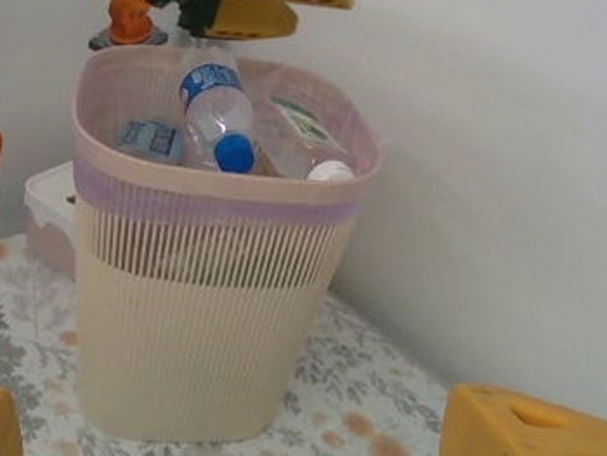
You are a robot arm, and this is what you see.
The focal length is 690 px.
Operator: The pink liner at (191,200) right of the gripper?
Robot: No
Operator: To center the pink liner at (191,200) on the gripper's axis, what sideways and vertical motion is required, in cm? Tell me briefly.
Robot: You'd move 2.6 cm left and 15.7 cm down.
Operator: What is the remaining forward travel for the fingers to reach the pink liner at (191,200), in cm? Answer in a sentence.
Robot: Moving straight along its axis, the tool tip reaches the level of the pink liner at (191,200) after 35.2 cm.
